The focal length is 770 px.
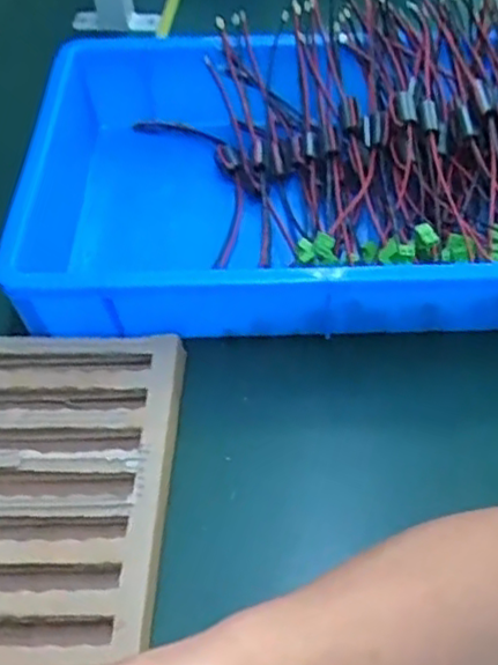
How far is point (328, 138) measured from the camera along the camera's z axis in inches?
24.85

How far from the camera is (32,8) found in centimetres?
81.8

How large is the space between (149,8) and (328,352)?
45.7 cm

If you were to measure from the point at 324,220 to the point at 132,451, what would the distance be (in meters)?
0.242

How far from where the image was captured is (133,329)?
21.48 inches

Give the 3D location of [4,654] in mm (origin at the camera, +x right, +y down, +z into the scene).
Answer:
(-131, 172, 407)

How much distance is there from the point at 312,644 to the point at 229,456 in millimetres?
215

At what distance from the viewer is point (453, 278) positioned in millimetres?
490

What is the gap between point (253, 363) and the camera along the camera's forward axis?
0.543 meters

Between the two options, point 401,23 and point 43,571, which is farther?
point 401,23

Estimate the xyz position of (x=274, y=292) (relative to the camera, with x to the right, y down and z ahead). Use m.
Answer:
(0.017, -0.025, 0.502)

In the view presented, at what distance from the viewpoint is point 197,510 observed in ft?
1.564

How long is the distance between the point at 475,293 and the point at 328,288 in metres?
0.098

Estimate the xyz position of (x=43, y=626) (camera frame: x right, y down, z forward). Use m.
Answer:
(-0.113, 0.161, 0.417)

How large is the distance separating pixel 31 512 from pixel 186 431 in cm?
10.8

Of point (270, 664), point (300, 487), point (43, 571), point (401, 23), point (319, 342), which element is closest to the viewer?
point (270, 664)

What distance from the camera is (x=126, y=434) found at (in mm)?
495

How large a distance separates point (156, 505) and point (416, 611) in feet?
0.632

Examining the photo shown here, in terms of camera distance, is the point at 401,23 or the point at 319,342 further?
the point at 401,23

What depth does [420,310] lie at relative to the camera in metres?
0.527

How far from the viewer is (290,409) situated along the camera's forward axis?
0.528 m

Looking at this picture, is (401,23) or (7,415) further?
(401,23)

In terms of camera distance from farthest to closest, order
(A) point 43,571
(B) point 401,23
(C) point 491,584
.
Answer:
1. (B) point 401,23
2. (A) point 43,571
3. (C) point 491,584
